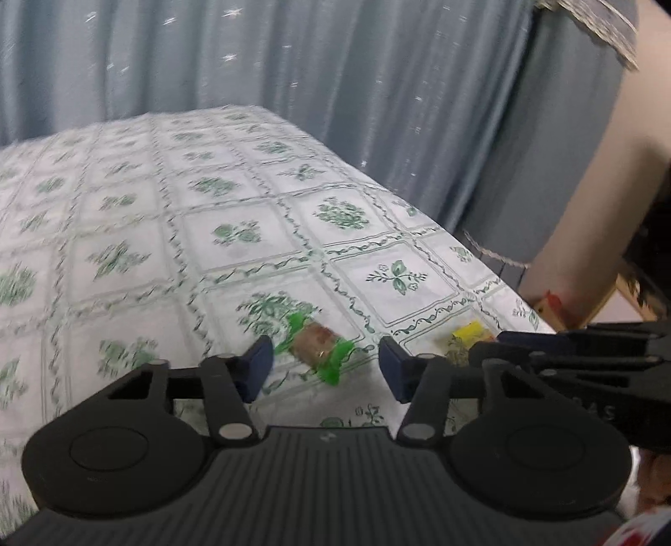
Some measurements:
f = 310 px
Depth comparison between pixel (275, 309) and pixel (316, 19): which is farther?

Pixel (316, 19) is farther.

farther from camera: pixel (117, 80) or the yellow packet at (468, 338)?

Pixel (117, 80) sits farther back.

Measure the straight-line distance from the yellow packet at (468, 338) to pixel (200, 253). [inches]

Somewhere around 7.9 inches.

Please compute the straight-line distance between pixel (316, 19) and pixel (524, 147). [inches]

Roughly 30.6 inches.

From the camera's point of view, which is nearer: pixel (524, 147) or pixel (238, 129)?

Pixel (238, 129) is closer to the camera.

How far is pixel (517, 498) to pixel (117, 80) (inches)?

I'd say 28.4 inches.

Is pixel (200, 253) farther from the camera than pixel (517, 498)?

Yes.

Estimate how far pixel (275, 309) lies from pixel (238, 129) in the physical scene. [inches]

Close to 14.5 inches.

